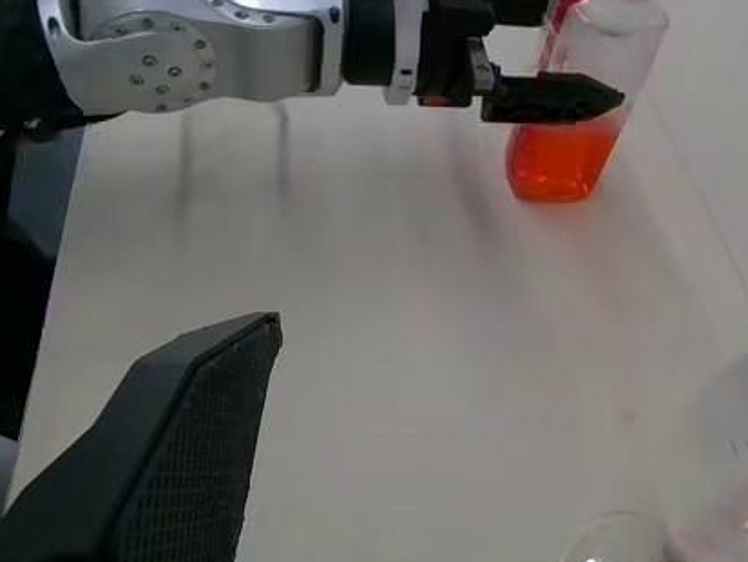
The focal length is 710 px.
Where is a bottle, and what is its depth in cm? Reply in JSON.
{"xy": [607, 17], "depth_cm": 35.0}
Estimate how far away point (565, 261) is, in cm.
42.4
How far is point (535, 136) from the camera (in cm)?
41.3
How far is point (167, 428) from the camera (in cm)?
6.7
